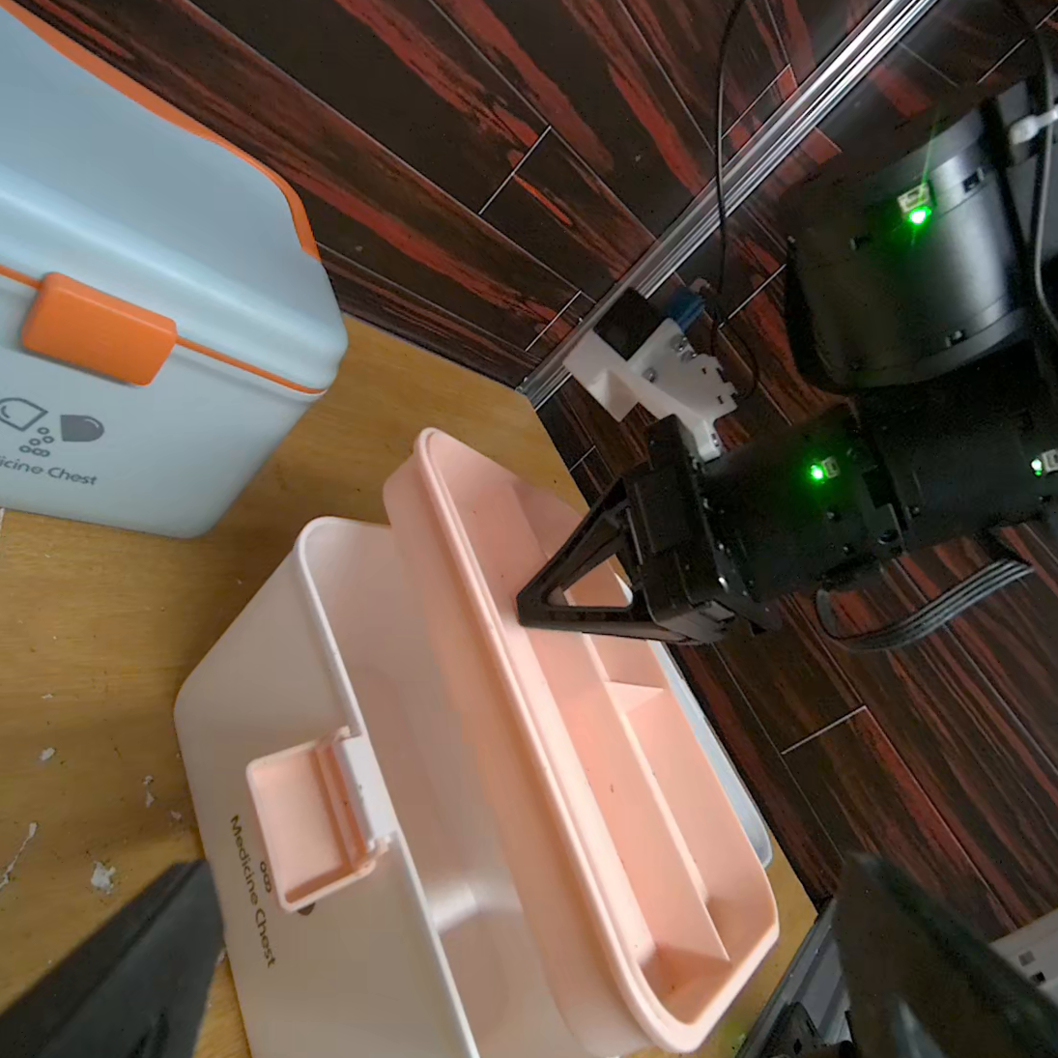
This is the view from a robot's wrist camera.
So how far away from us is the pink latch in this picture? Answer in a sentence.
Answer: The pink latch lies at roughly 8.7 inches from the camera.
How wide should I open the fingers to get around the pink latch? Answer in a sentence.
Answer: Side to side, the width of the pink latch is about 1.6 inches.
